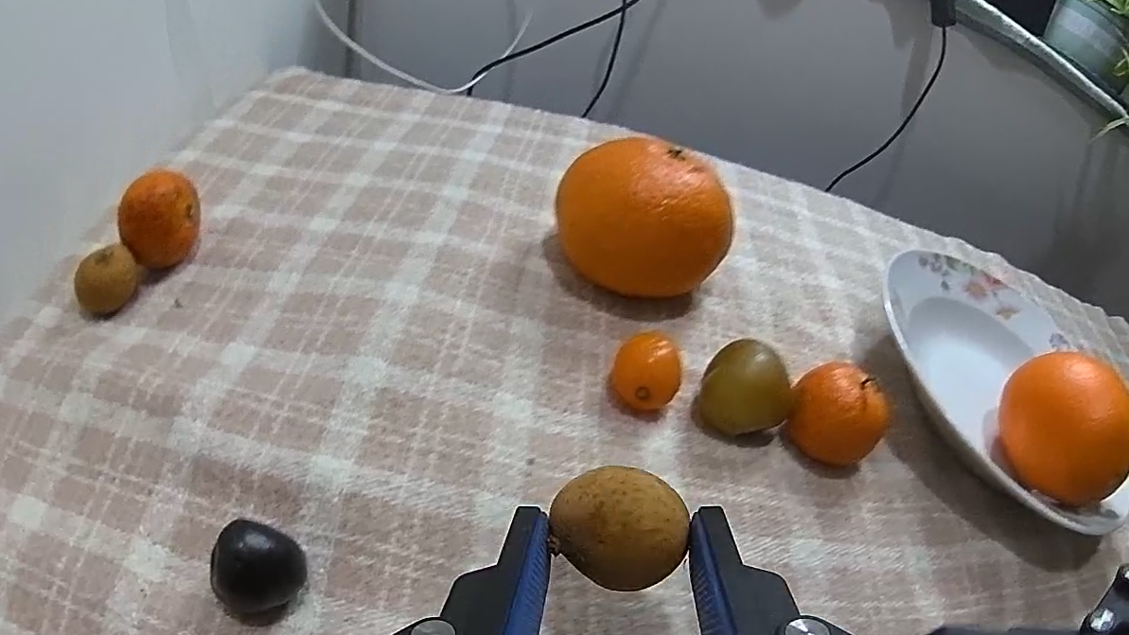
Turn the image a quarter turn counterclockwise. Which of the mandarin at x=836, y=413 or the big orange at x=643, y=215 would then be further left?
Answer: the big orange
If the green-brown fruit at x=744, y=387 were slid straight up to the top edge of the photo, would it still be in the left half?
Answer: no
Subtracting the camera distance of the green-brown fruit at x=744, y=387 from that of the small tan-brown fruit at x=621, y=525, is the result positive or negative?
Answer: negative
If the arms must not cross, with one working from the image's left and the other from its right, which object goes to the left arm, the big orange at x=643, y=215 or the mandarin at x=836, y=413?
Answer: the big orange
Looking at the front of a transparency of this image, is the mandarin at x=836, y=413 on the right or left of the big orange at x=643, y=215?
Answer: right
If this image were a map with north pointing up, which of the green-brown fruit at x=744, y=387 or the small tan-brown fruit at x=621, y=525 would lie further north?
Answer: the green-brown fruit
